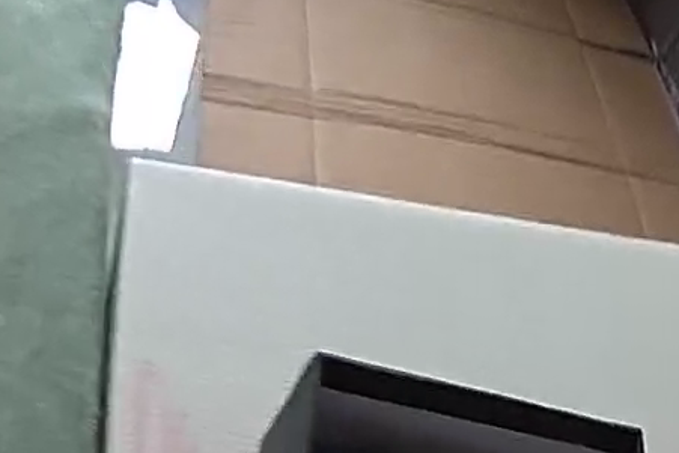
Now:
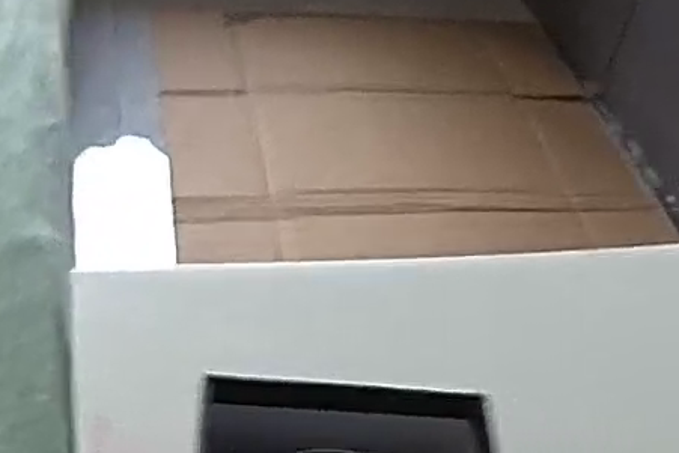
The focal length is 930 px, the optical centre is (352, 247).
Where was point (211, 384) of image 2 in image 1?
[320, 363]
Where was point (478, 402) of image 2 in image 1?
[628, 437]
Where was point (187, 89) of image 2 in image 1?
out of view
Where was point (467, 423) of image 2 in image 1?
out of view
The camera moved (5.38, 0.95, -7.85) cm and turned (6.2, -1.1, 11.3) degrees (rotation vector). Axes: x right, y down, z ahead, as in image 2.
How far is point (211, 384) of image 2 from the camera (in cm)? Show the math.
Same point in image 1: (320, 363)
Lens distortion: small
With the camera's turn undone = (320, 363) rotated by (-6.2, 1.1, -11.3) degrees = (371, 469)
Parallax in x = 371 - 211 = 160 px
Pixels from centre = 371 - 352 = 19 px
Depth = (focal length * move right - pixels from centre * move ahead) / parallax = (930 * 5.38 - 19 * (-7.85)) / 160 = (5003.4 - (-149.15)) / 160 = 5152.55 / 160 = 32.2 cm
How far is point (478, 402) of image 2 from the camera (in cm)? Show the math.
Same point in image 1: (628, 437)
Lens distortion: too large to triangulate
Estimated depth ~ 33.1 cm
